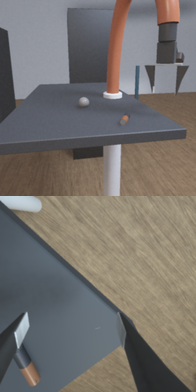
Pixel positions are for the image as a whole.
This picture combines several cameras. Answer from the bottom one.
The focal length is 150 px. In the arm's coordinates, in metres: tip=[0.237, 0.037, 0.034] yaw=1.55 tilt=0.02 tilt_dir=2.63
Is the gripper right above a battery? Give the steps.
Battery: pixel (27, 366)
Going straight down, the gripper lands at: (75, 282)
Error right in the image ≈ -0.067 m
Error up in the image ≈ -0.117 m
Image right, in the arm's axes = (cos(yaw), sin(yaw)) = (cos(1.55), sin(1.55)) = (0.021, 1.000)
Image up, in the arm's axes = (-sin(yaw), cos(yaw)) = (-1.000, 0.021)
Move = error right × image right + error up × image up = -0.067 × (0.021, 1.000) + (-0.117) × (-1.000, 0.021) = (0.116, -0.069) m
Target = tip + move = (0.237, 0.037) + (0.116, -0.069) = (0.353, -0.032) m
Length of the move = √(0.116² + (-0.069)²) = 0.135 m
Lined up (within 0.02 m)? 0.135 ≥ 0.02, so no
